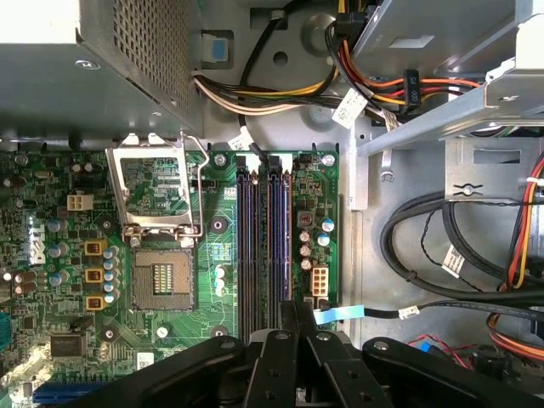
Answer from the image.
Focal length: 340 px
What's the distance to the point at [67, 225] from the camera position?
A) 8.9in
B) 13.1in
A
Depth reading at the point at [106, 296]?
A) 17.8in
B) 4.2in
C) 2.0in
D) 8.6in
D
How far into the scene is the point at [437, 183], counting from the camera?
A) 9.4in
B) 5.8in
A
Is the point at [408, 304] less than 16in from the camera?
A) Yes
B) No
A
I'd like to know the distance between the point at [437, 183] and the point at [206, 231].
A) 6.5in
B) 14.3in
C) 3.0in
A
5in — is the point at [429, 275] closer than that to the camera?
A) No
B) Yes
A
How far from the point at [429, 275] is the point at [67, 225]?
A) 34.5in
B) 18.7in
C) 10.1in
C
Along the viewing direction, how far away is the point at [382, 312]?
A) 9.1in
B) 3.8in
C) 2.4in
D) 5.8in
A
